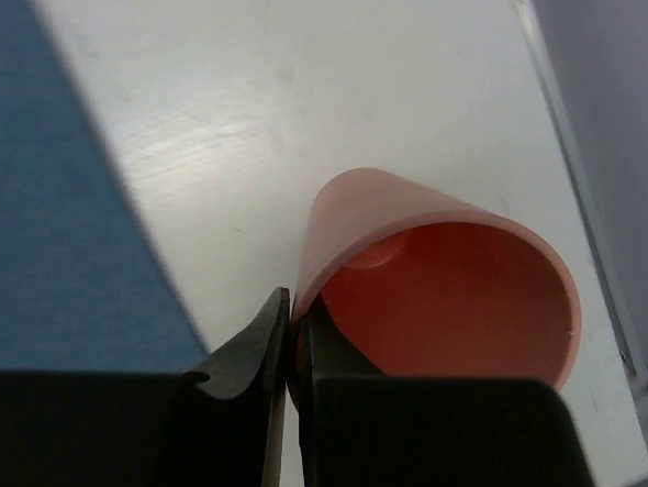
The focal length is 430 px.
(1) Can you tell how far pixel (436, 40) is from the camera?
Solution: 29.3 cm
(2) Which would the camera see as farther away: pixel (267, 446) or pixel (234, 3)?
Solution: pixel (234, 3)
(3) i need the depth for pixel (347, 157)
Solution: 29.6 cm
